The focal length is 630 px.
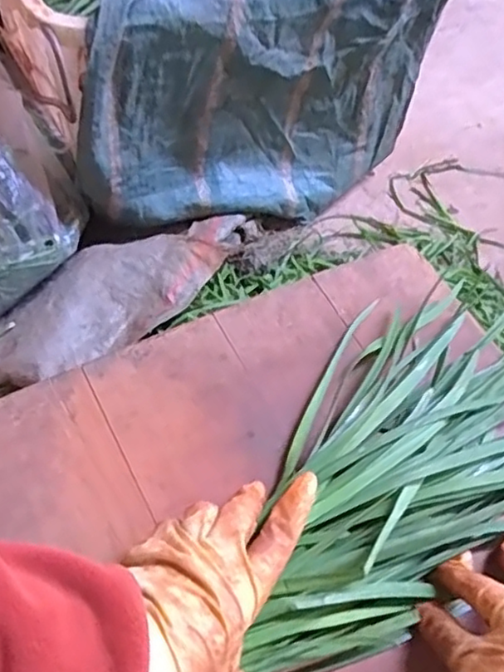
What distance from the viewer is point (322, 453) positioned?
41.7 cm

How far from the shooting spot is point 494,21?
4.486 ft

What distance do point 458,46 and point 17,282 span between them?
1.04 metres

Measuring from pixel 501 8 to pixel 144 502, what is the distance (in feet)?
4.65

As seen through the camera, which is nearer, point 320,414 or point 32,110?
point 320,414

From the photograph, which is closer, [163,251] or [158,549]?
[158,549]

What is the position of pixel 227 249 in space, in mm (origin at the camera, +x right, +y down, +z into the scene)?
(-35, -121, 886)

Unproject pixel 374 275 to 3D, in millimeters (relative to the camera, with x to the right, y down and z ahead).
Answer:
(105, -52, 545)

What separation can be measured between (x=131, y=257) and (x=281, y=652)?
1.980 ft

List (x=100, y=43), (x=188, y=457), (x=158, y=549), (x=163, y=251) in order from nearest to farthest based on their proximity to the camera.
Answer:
(x=158, y=549) → (x=188, y=457) → (x=100, y=43) → (x=163, y=251)

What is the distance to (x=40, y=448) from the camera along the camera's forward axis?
432 mm

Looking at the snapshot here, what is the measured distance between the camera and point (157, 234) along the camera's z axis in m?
0.91

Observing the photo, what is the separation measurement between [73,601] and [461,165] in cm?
104.3

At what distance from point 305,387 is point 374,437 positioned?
0.210ft

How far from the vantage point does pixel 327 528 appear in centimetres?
39.1

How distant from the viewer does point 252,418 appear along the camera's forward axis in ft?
1.49

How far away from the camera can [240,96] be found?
835 mm

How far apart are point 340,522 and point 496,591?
9.4cm

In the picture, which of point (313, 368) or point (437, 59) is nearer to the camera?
point (313, 368)

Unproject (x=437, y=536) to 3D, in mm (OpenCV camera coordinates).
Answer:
(117, 126, 400)

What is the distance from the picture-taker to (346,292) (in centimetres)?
53.0

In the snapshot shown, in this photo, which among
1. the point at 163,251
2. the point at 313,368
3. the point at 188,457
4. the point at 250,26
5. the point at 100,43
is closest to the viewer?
the point at 188,457

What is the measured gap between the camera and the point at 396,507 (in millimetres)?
399
